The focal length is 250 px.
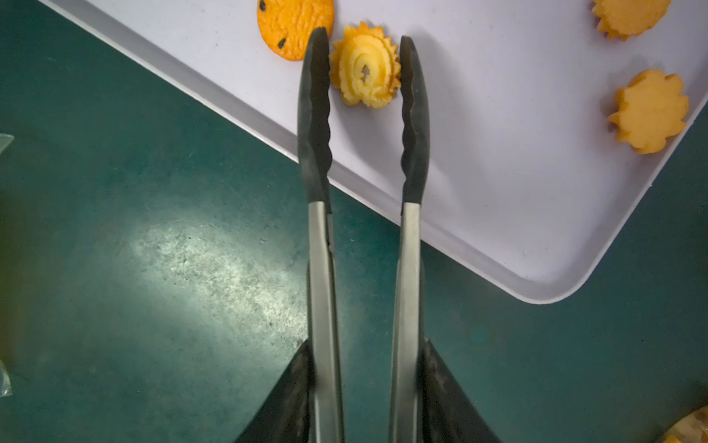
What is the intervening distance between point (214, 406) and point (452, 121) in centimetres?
24.2

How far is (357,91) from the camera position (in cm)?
13.8

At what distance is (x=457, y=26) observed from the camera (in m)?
0.15

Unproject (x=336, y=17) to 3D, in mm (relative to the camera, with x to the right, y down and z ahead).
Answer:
(-16, -106, 143)

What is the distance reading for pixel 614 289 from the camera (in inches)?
6.93

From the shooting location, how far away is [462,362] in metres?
0.18

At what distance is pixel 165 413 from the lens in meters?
0.17

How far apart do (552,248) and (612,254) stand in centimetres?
4.6

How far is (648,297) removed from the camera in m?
0.18

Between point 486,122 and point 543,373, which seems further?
point 543,373

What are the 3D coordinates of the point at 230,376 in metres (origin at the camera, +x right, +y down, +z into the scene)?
(-0.092, 0.104, 0.172)

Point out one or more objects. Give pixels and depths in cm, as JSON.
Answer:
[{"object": "chip-dotted round cookie", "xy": [292, 23], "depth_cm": 13.3}, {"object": "yellow swirl cookie", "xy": [365, 69], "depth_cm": 13.6}, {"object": "tray", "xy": [498, 192], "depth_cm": 16.1}]

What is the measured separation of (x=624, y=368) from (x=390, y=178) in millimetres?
221

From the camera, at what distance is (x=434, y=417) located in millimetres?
66

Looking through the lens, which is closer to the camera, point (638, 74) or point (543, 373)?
point (638, 74)

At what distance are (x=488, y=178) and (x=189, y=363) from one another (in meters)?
0.23

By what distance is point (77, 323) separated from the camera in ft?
0.54
